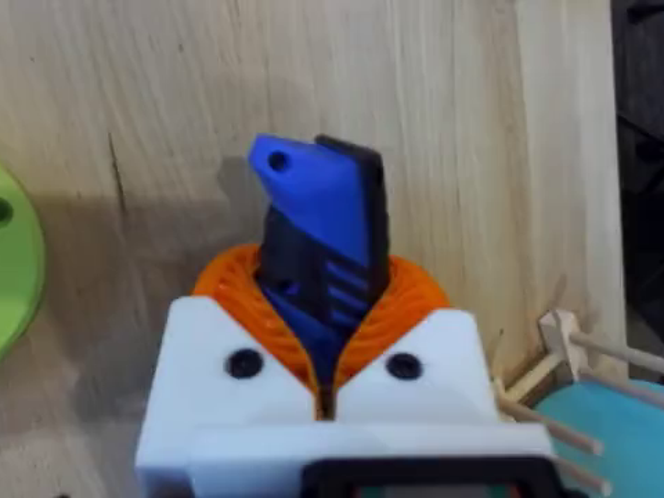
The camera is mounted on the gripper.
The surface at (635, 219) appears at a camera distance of 50 inches.
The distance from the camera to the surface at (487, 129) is 12 inches.
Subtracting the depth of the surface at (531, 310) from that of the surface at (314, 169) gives -7 inches.
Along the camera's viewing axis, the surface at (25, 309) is 7 inches out.
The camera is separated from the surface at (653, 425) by 11 inches.
